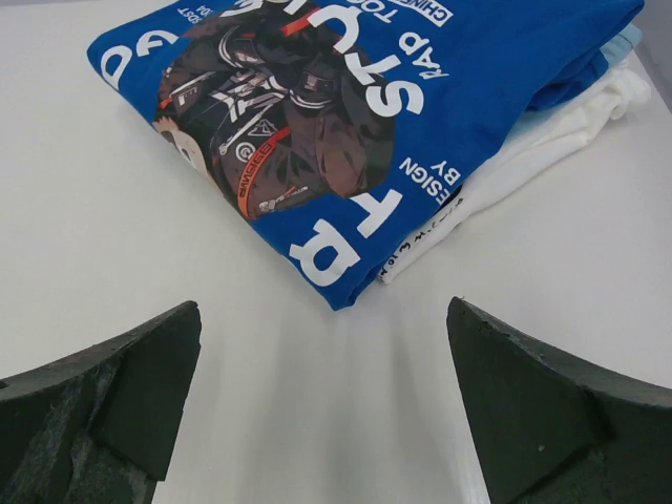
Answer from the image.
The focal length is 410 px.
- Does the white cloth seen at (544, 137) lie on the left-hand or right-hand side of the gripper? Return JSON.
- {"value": "right"}
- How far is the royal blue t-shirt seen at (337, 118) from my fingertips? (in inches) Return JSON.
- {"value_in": 4}
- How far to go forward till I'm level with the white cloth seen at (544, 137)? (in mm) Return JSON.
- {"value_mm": 129}
